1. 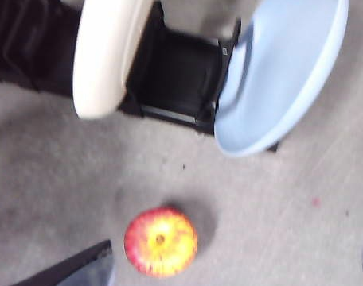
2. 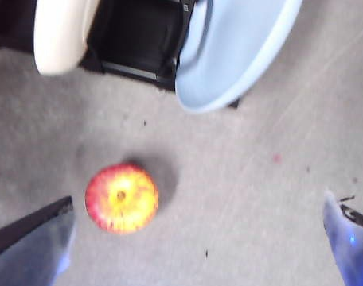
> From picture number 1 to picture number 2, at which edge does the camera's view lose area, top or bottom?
Top.
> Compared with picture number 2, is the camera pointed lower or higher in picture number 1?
Higher.
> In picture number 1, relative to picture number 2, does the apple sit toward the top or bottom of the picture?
Bottom.
